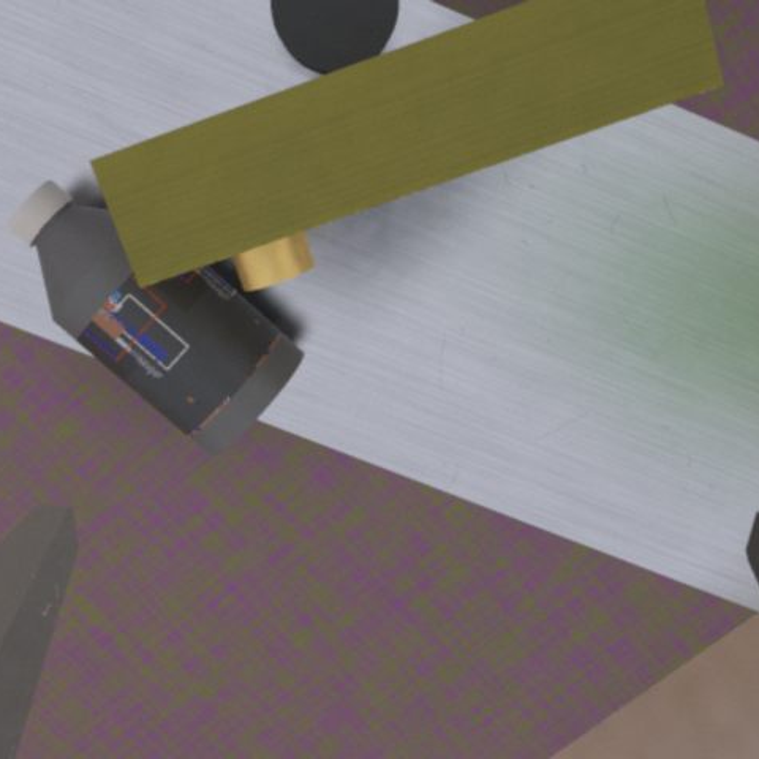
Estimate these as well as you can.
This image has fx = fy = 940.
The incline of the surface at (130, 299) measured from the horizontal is 11°.
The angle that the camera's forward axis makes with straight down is 15°.
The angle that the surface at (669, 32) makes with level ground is 0°.
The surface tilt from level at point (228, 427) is 15°.
